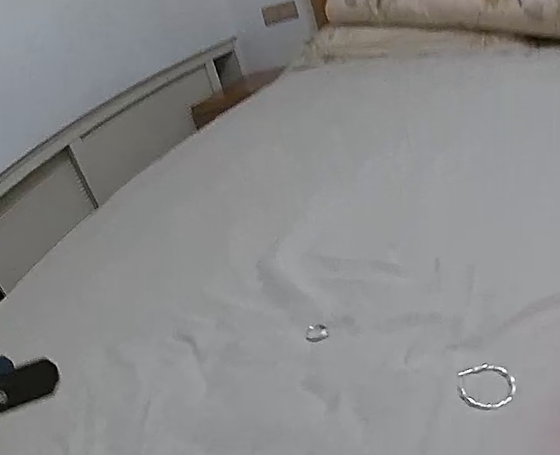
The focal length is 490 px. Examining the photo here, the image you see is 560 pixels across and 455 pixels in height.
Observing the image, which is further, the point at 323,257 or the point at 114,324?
the point at 114,324

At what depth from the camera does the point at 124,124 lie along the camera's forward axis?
5.591ft

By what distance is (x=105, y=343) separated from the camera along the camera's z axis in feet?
1.666

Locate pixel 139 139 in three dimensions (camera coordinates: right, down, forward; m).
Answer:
(-0.532, -0.347, 1.770)

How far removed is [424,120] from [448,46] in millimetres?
577

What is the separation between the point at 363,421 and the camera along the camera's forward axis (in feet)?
0.992

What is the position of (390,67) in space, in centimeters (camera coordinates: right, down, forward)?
(26.3, -43.0, 122.0)

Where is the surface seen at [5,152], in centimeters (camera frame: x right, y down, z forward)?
(-84.5, -27.9, 132.3)

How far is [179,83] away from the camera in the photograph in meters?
1.910

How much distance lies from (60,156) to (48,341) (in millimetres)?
1106

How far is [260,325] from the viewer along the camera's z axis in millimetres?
432

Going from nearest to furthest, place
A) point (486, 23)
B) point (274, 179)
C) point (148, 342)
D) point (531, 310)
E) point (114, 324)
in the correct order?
point (531, 310) → point (148, 342) → point (114, 324) → point (274, 179) → point (486, 23)

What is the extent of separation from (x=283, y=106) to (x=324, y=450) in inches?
38.06

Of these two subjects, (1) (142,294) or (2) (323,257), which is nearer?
(2) (323,257)

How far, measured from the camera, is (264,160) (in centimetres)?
83.1

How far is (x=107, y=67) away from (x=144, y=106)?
0.229m

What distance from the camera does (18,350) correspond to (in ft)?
1.932

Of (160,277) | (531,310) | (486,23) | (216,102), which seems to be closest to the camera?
(531,310)

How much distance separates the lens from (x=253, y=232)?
23.62 inches

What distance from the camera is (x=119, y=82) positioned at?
1661mm

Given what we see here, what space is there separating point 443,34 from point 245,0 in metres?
1.078

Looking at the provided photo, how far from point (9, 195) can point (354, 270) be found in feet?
4.268

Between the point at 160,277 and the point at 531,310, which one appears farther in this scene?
the point at 160,277
